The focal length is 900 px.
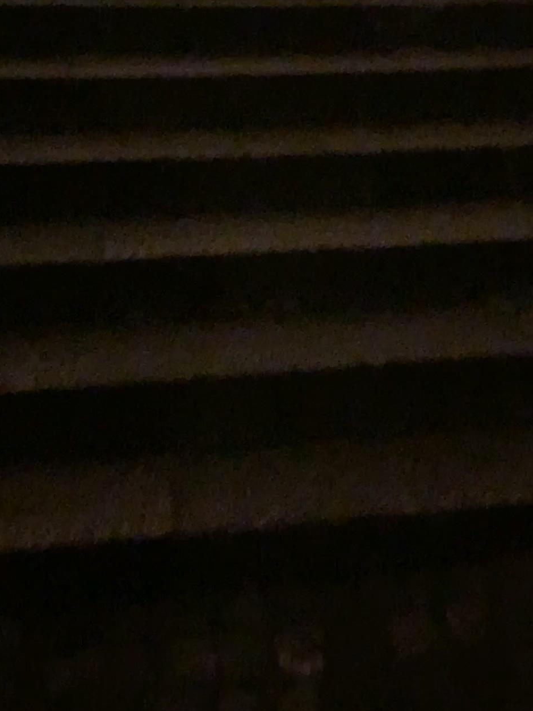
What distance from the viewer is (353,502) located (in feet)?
6.04

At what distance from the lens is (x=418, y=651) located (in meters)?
1.64

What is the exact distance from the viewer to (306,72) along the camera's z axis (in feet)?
8.56

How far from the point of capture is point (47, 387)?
74.0 inches

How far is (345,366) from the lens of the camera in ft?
6.50

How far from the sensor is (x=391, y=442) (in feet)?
6.52

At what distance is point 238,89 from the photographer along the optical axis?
253cm

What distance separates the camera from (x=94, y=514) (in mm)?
1755

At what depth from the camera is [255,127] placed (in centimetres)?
241
